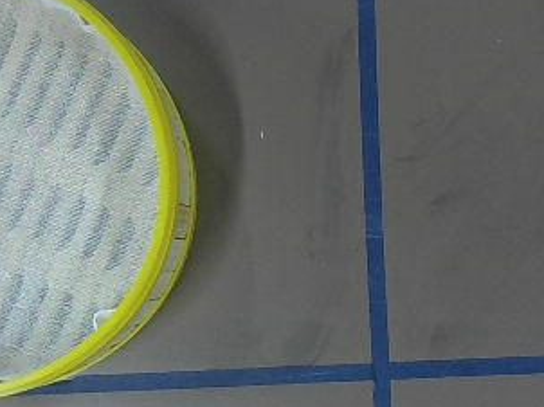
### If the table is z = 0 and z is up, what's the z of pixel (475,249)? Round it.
Roughly 0.00 m

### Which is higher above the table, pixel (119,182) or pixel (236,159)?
Pixel (119,182)

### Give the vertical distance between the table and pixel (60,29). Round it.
Roughly 0.03 m

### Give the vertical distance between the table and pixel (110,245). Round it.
Roughly 0.02 m

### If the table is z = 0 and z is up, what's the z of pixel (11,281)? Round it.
Roughly 0.02 m

